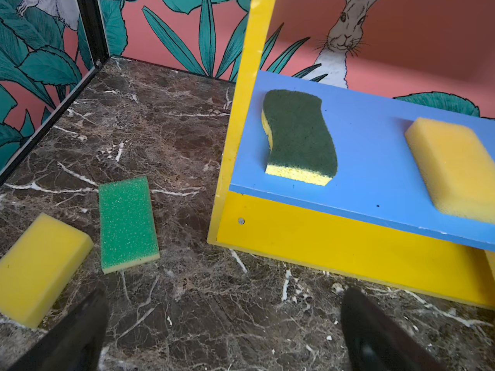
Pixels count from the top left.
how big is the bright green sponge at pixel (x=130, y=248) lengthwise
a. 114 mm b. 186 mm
a

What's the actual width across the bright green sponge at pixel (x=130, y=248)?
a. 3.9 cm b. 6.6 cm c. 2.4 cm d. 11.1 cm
b

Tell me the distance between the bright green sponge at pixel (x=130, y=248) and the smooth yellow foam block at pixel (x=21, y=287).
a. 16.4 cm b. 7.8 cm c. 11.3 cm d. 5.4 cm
c

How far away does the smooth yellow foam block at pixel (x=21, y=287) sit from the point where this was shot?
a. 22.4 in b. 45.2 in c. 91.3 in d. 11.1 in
d

